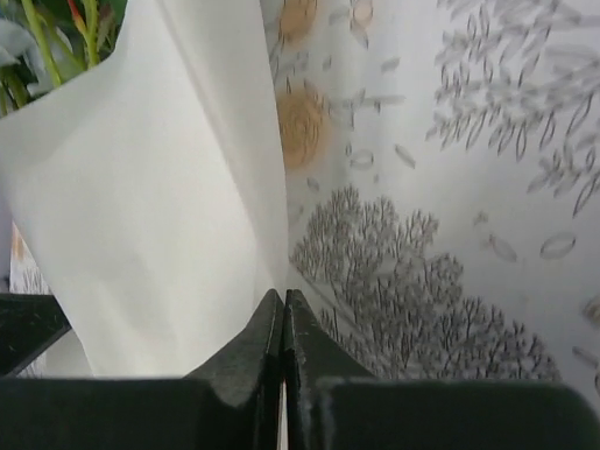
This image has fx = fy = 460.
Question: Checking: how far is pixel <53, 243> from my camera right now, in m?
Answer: I'd estimate 0.231 m.

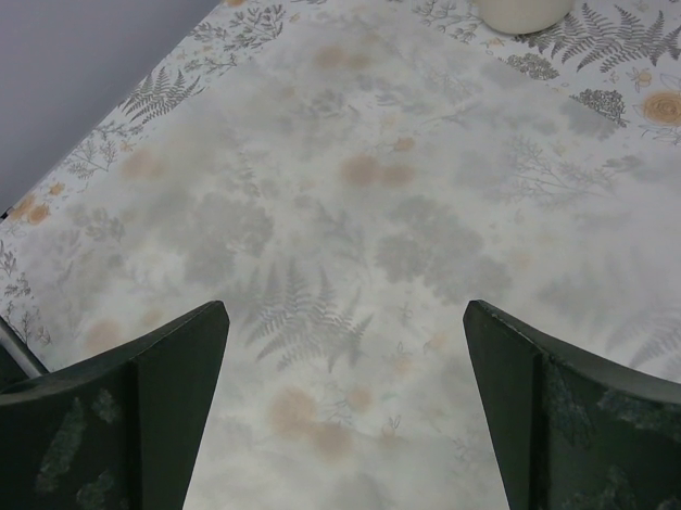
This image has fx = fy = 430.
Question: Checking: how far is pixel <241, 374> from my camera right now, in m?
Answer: I'd estimate 0.366 m.

